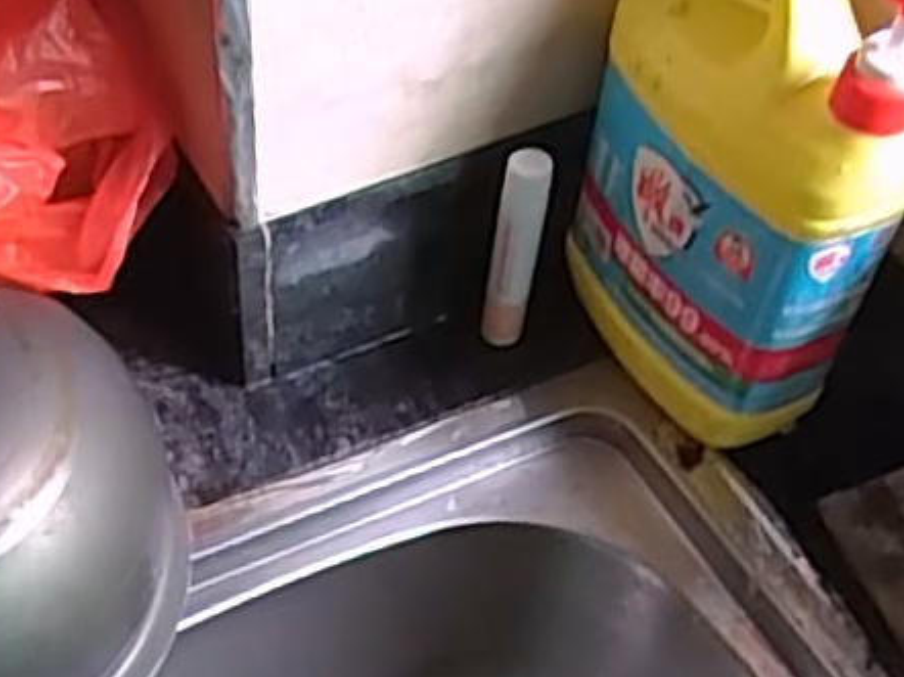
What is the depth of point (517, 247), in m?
0.623
